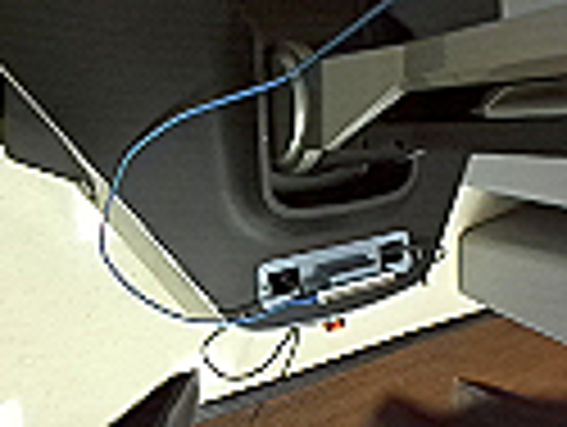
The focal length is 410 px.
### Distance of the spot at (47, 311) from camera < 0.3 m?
no

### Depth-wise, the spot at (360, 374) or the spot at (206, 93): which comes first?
the spot at (206, 93)

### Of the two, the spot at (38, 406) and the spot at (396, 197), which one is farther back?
the spot at (38, 406)

